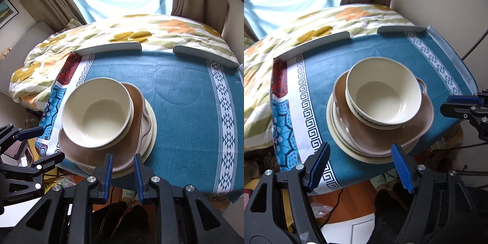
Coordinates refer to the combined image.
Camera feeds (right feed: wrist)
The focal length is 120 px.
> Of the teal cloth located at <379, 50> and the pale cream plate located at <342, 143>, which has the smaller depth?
Should be the pale cream plate.
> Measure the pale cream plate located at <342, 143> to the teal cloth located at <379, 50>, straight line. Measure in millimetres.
approx 296 millimetres
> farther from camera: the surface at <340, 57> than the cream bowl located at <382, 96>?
Yes.
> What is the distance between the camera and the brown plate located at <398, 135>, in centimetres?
The brown plate located at <398, 135> sits about 17.4 centimetres away.
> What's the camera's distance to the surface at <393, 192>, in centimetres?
That's 77.8 centimetres.
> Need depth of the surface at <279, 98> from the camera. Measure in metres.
Its depth is about 0.244 metres.
